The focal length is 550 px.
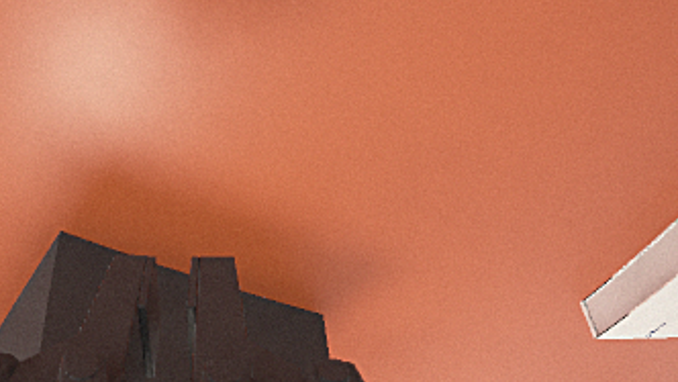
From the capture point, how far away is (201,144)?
5.71 inches

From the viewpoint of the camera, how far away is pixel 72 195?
15.0cm

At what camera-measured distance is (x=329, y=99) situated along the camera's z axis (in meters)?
0.142

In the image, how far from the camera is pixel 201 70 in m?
0.127

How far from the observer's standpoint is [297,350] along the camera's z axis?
0.205m

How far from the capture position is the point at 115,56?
11.8cm

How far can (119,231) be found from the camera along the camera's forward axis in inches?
6.57

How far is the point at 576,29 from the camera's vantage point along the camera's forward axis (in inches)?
5.47

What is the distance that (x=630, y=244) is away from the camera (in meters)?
0.241
